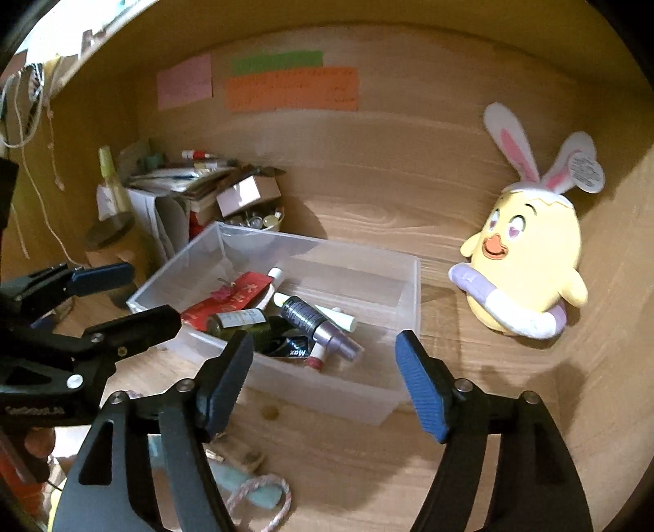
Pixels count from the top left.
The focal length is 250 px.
**What's the camera's distance to the surface at (460, 114)? Use centimeters.**
about 24.2 centimeters

**quick q: the surface at (361, 138) farther from cam than the surface at (372, 75)?**
yep

**Estimate the distance between the camera and the surface at (512, 289). Use centimeters.**
about 20.0 centimeters

